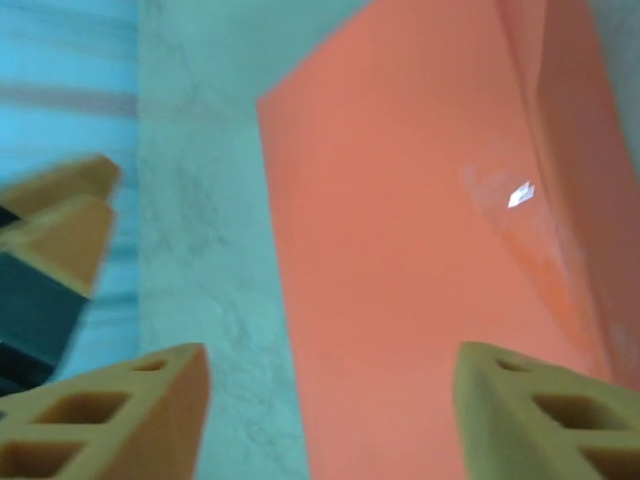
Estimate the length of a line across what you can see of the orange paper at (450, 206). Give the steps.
True size ≈ 15.6 cm
Opposite edges: (278, 256), (627, 156)
Size in the image = √((627 - 278)² + (256 - 156)²) = 363 px
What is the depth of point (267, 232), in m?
0.38
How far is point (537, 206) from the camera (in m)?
0.13
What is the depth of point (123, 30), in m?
0.67
